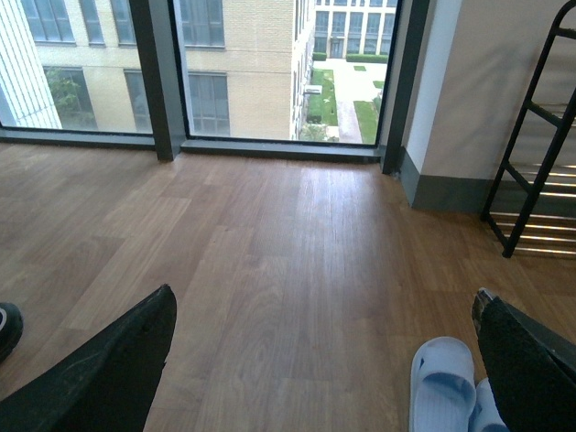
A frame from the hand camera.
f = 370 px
point 437,130-to-point 206,179 depth gap = 0.28 metres.
point 57,170 observed depth = 1.30 metres.
farther object (point 539,406 | point 375,199) = Point 375,199.
